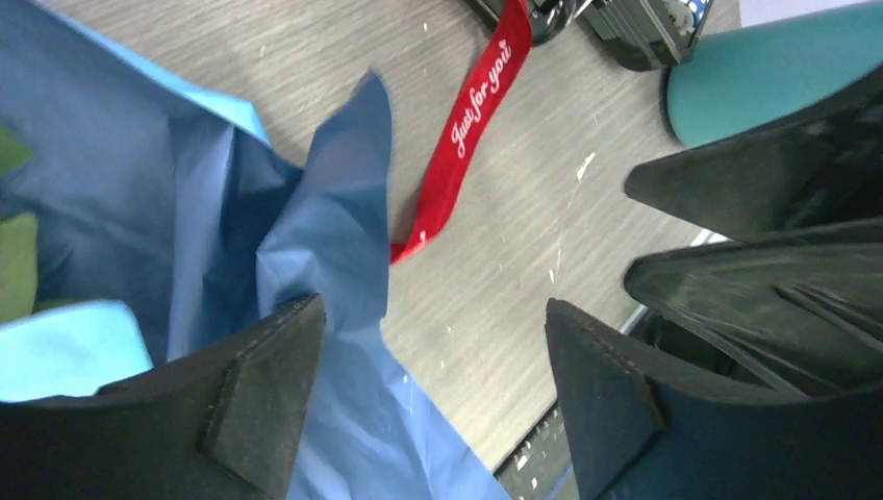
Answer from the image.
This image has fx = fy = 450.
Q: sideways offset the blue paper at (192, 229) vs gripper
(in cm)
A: left by 10.3 cm
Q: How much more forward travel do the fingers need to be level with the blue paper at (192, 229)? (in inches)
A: approximately 1.9 in
